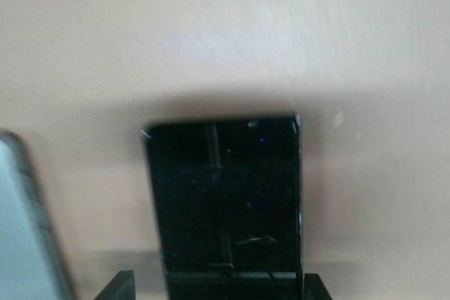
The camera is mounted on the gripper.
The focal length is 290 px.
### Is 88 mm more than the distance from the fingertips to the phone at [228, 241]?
Yes

